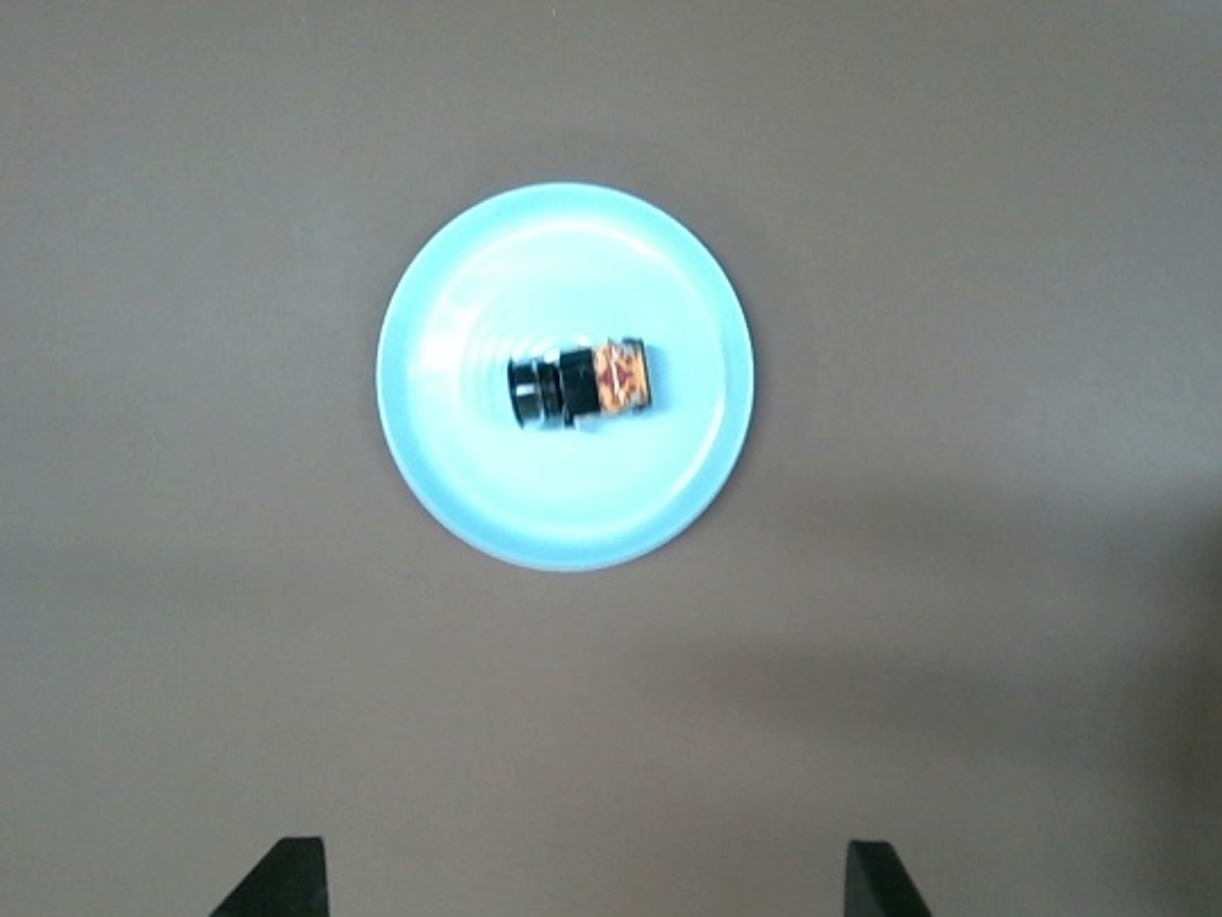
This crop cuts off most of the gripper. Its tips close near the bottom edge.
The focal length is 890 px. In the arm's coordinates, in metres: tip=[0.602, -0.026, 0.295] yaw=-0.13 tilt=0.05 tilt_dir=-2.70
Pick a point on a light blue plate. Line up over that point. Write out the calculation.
Light blue plate: at (540, 271)
Going straight down, the gripper lands at: (647, 608)
Gap right in the picture ≈ -0.049 m
Gap up in the picture ≈ 0.171 m
Picture right, in the arm's axes = (cos(yaw), sin(yaw)) = (cos(-0.13), sin(-0.13)) = (0.992, -0.130)
Picture up, in the arm's axes = (-sin(yaw), cos(yaw)) = (0.130, 0.992)
Move = gap right × picture right + gap up × picture up = -0.049 × (0.992, -0.130) + 0.171 × (0.130, 0.992) = (-0.026, 0.176) m
Target = tip + move = (0.602, -0.026) + (-0.026, 0.176) = (0.576, 0.150) m
Length of the move = √((-0.026)² + 0.176²) = 0.178 m
Lined up before the move (within 0.02 m)? 0.178 ≥ 0.02, so no
